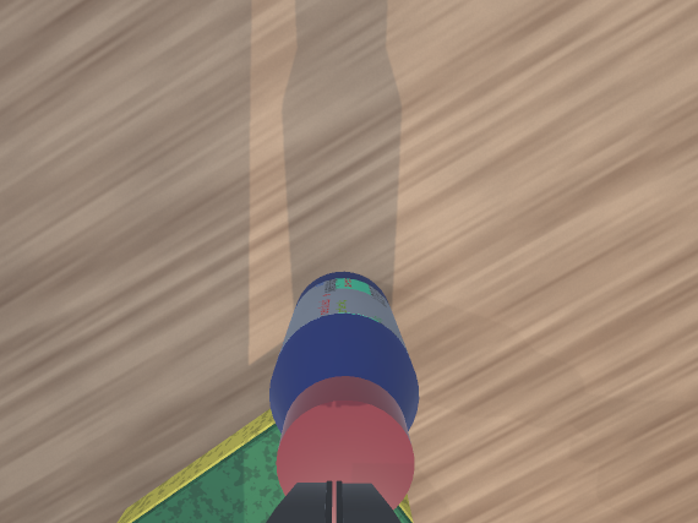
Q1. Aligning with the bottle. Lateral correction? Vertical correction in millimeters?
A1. Right by 2mm, up by 13mm.

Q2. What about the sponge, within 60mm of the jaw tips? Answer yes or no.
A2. No.

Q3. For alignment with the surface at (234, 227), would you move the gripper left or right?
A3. Left.

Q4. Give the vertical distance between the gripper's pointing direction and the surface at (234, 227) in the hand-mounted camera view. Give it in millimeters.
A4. Up by 37mm.

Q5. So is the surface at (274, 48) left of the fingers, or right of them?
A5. Left.

